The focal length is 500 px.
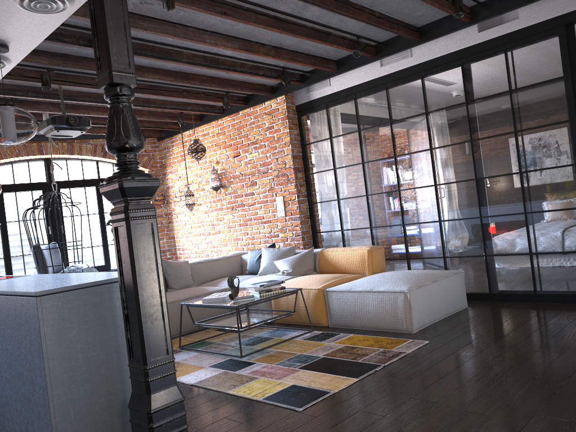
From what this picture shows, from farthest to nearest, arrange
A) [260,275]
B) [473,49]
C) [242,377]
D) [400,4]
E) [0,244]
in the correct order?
[0,244] > [260,275] > [473,49] > [400,4] > [242,377]

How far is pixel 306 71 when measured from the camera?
19.2ft

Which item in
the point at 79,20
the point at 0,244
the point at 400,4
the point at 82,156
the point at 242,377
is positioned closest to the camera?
the point at 242,377

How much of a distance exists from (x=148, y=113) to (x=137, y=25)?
303 centimetres

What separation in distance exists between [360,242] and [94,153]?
4508mm

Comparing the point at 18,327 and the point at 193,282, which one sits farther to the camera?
the point at 193,282

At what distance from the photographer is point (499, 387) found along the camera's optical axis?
2.63 metres

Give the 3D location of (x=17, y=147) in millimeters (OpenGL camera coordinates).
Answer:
(-3929, 1040, -7251)

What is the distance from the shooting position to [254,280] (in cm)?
544

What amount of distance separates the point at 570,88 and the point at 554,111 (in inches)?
8.7

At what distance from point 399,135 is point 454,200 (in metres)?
0.94

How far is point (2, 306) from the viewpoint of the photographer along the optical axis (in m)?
2.45

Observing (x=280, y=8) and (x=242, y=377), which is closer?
(x=242, y=377)

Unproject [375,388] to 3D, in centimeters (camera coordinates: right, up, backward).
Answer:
(50, -97, -285)

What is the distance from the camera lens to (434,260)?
5220mm

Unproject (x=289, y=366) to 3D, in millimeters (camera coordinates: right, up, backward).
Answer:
(10, -1019, -3451)

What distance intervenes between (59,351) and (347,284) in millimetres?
2835

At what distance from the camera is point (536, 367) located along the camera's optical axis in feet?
9.40

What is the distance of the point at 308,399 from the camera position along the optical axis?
2.78 metres

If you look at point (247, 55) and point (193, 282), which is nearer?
point (247, 55)

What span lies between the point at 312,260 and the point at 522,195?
2.22 meters

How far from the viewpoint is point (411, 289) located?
13.1ft

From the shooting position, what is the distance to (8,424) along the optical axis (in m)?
2.54
